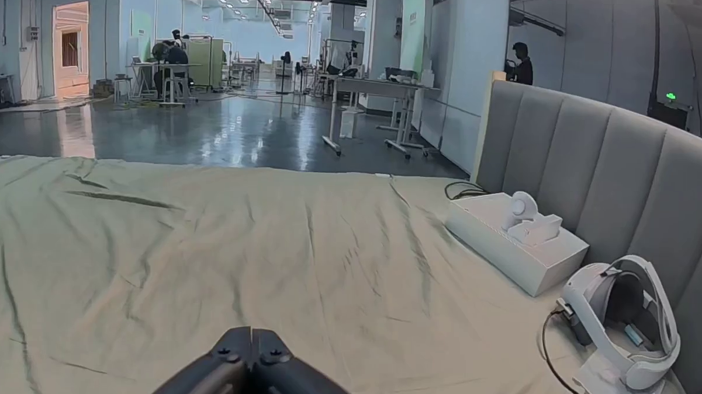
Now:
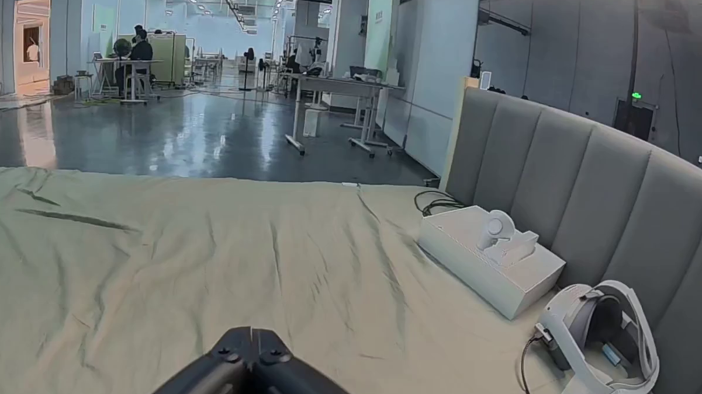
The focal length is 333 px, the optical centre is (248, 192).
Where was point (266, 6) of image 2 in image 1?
[302, 10]
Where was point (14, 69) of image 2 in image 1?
[53, 72]
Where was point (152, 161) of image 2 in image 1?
[191, 160]
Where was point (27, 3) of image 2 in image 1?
[65, 9]
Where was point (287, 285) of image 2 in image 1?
[320, 256]
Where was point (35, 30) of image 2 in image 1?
[73, 35]
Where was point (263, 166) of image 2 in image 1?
[300, 165]
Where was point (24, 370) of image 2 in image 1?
[72, 320]
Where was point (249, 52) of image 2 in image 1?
[285, 56]
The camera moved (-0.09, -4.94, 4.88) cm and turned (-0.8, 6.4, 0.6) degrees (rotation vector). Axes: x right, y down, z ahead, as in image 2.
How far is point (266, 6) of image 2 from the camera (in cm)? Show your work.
In image 1: (302, 10)
Lens distortion: too large to triangulate
Depth by eye ~ 635.1 cm
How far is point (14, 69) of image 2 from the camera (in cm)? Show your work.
In image 1: (53, 72)
Lens distortion: too large to triangulate
Depth by eye ~ 600.9 cm
